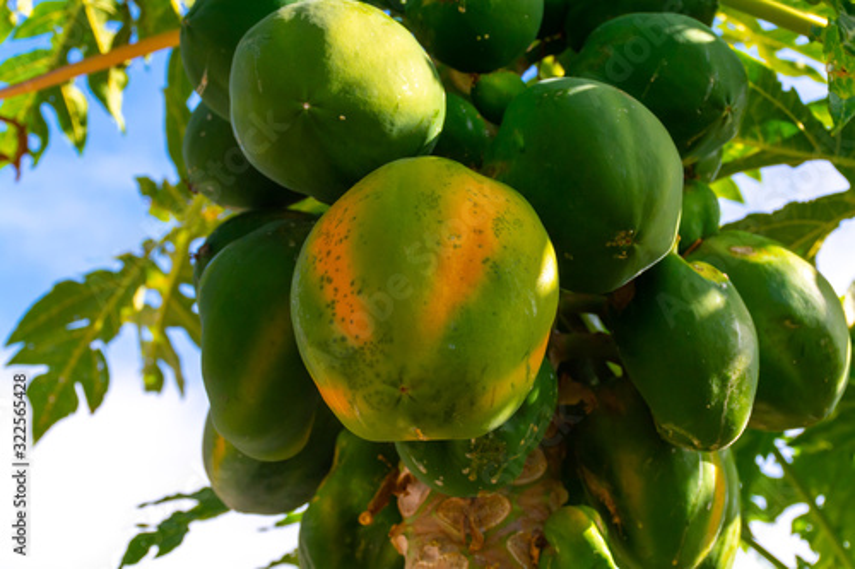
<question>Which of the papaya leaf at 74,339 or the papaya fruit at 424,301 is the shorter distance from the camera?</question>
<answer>The papaya fruit, by the look of it.</answer>
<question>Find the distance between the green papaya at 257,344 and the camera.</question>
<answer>Maybe 28.7 inches.</answer>
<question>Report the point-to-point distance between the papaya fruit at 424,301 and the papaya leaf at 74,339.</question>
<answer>Approximately 30.1 inches.</answer>
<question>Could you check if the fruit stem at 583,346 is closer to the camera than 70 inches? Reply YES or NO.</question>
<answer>YES</answer>
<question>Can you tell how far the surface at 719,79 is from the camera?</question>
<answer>Estimated at 29.8 inches.</answer>
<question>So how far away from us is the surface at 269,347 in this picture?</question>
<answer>Roughly 28.6 inches from the viewpoint.</answer>
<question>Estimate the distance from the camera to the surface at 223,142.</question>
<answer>It's about 34.1 inches away.</answer>
